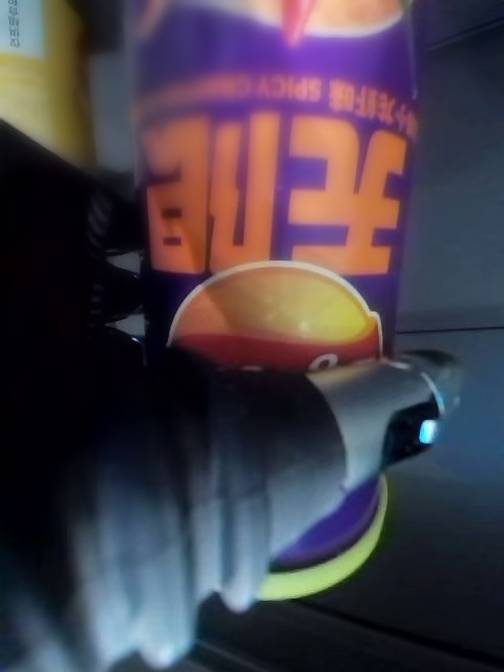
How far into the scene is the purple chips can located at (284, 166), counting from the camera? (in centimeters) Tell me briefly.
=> Roughly 7.0 centimetres from the viewpoint.
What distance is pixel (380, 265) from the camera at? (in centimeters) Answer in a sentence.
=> It's roughly 7.9 centimetres from the lens.
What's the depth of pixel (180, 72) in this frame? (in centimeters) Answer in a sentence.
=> The depth is 7.5 centimetres.
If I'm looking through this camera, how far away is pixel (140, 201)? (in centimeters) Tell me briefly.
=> Close to 8.6 centimetres.
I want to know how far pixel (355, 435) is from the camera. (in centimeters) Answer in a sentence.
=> The depth is 6.4 centimetres.
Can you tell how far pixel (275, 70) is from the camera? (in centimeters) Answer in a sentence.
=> I'd say 6.9 centimetres.
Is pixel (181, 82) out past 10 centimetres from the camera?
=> no
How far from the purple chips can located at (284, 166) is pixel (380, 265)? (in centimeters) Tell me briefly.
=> About 3.3 centimetres, straight-line.
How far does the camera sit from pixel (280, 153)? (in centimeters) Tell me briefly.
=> 7.0 centimetres.
